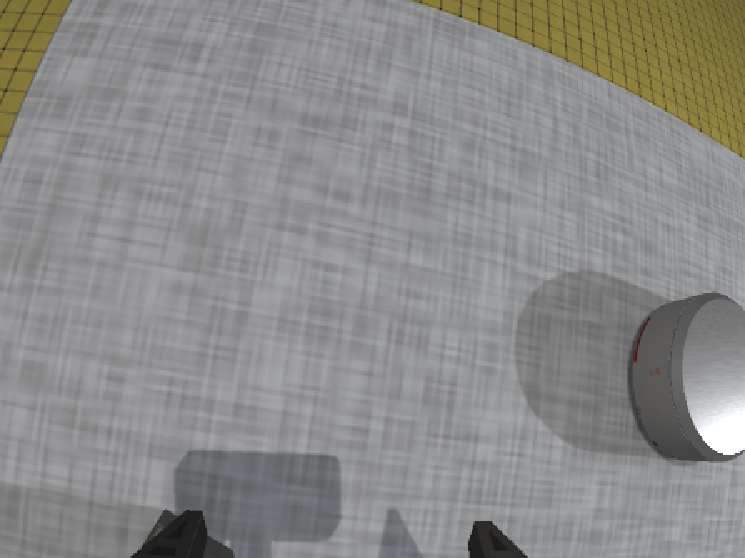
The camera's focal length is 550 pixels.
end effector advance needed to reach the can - 0.10 m
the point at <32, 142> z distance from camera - 0.19 m
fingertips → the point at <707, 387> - 0.20 m
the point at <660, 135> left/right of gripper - Right
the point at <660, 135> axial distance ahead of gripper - 0.23 m
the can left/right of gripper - Right
